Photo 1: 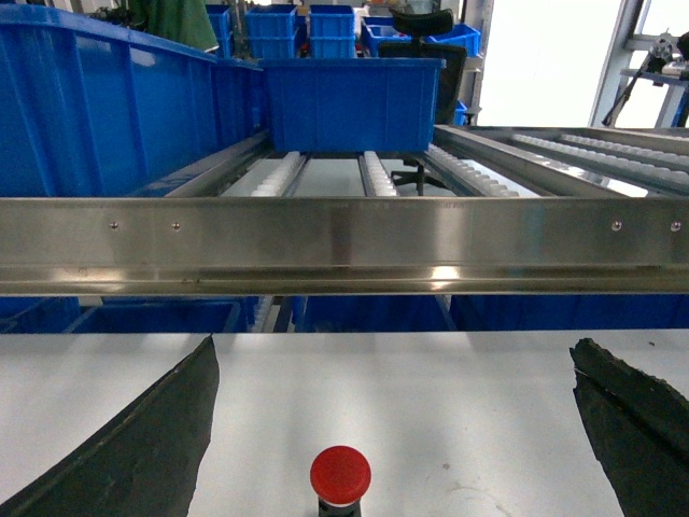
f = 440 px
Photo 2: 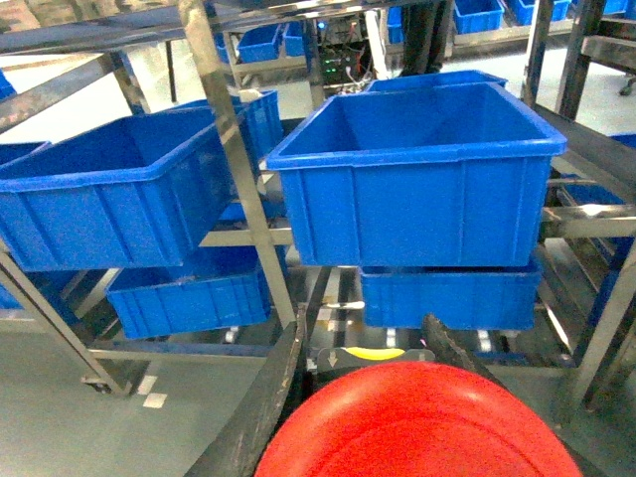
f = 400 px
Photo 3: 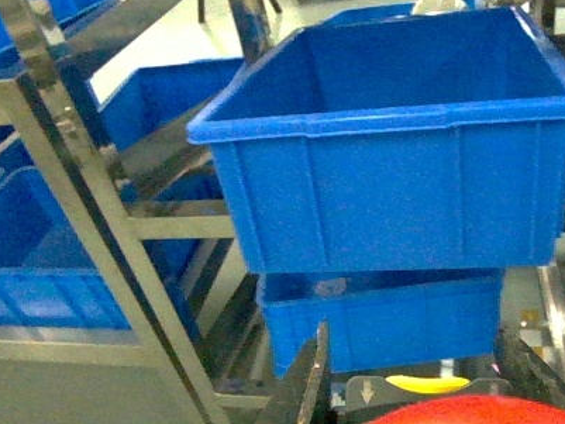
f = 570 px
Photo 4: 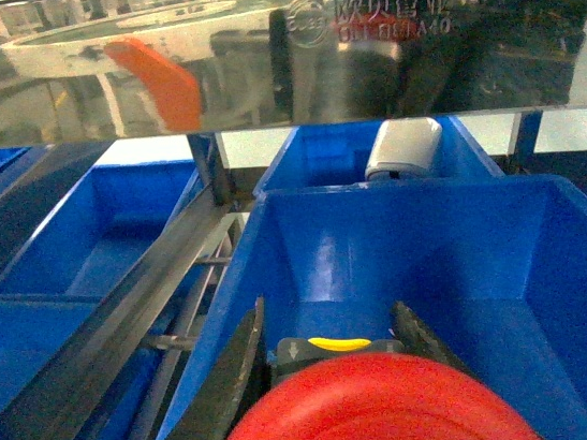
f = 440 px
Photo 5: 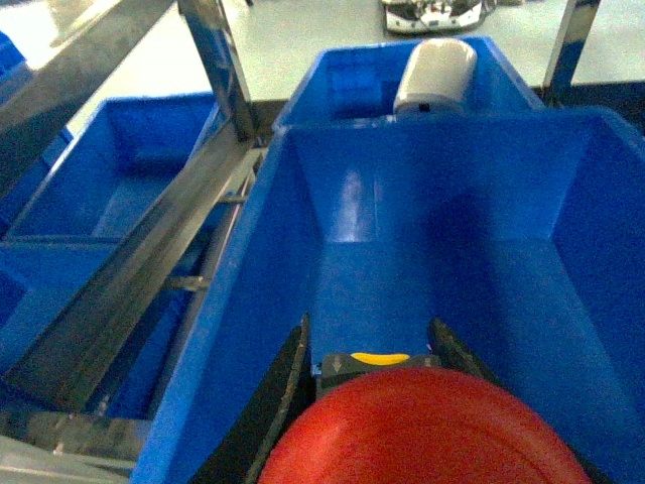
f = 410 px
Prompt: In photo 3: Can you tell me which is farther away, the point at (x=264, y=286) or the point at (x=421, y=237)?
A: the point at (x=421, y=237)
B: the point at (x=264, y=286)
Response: B: the point at (x=264, y=286)

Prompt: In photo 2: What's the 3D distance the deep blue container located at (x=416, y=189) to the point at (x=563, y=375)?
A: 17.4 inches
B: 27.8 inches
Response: B: 27.8 inches

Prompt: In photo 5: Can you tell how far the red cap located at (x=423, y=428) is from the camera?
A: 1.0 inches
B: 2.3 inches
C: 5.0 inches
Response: B: 2.3 inches

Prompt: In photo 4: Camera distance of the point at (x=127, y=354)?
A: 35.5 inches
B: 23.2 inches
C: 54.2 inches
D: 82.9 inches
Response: B: 23.2 inches

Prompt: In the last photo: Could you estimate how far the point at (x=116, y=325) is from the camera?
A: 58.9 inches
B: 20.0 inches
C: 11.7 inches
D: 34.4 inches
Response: B: 20.0 inches

